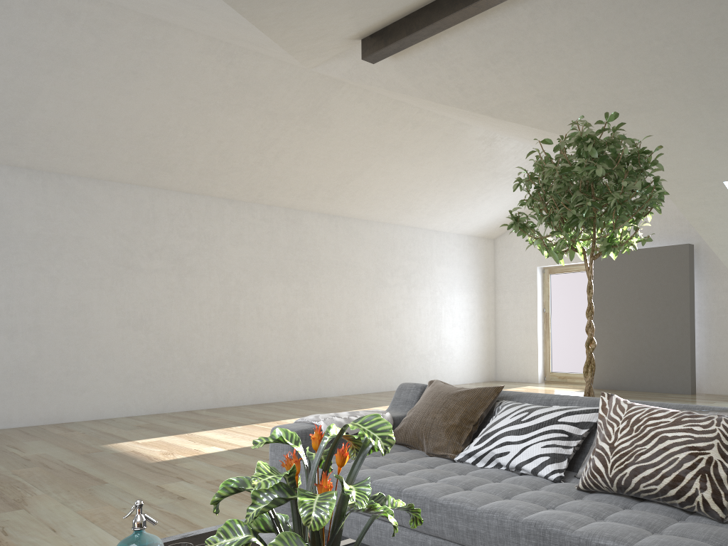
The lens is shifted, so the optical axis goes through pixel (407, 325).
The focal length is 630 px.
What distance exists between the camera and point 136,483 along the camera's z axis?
4.13 m

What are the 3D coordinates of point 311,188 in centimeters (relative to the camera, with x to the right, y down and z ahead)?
(-133, -189, 874)

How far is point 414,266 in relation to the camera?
35.5 ft

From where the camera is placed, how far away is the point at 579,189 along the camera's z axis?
2.88 metres

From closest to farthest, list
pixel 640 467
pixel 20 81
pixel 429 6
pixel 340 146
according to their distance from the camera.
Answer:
pixel 640 467 < pixel 429 6 < pixel 20 81 < pixel 340 146

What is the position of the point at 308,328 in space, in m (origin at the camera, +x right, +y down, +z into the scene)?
(-1.46, 0.05, 9.28)

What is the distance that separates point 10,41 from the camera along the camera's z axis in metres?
5.25

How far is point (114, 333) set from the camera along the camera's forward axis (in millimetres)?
7381

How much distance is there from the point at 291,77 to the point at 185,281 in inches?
116

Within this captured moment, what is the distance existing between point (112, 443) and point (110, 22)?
3.63 m

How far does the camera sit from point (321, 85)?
6795 mm

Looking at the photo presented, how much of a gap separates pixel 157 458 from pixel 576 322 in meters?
8.16

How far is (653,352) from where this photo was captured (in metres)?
9.74

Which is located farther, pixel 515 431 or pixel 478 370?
pixel 478 370

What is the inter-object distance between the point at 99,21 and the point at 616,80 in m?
4.44

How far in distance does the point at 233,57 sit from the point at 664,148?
430 centimetres

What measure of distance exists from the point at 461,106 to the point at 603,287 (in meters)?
5.00

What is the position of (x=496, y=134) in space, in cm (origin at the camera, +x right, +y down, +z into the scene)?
(122, -263, 868)

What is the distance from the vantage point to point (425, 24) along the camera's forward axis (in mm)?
5199

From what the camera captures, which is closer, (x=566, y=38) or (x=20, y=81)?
(x=566, y=38)

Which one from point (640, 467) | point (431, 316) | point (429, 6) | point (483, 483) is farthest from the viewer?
point (431, 316)

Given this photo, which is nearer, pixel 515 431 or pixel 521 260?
pixel 515 431

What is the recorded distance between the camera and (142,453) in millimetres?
5172
